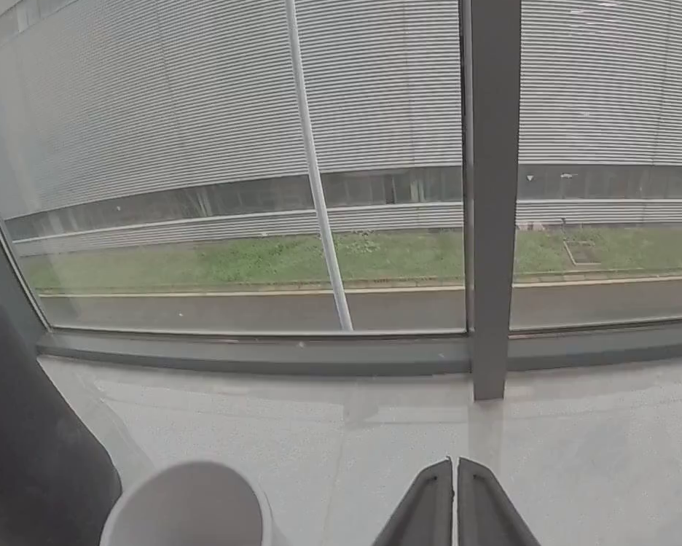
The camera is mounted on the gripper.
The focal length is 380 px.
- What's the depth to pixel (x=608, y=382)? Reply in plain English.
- Measured from the camera, pixel (x=608, y=382) is 62.3 cm away.
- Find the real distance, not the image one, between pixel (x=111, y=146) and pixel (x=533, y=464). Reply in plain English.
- The 3D distance between pixel (x=111, y=146) and pixel (x=533, y=464) comes to 108.5 cm.
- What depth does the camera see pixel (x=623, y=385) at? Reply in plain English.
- The image puts pixel (x=623, y=385) at a depth of 60.4 cm.
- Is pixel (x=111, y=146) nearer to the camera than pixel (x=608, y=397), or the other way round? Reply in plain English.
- When pixel (x=608, y=397) and pixel (x=111, y=146) are compared by distance to the camera, the closer is pixel (x=608, y=397).
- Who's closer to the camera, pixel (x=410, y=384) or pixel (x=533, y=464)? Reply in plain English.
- From the camera's viewpoint, the closer of pixel (x=410, y=384) and pixel (x=533, y=464) is pixel (x=533, y=464).
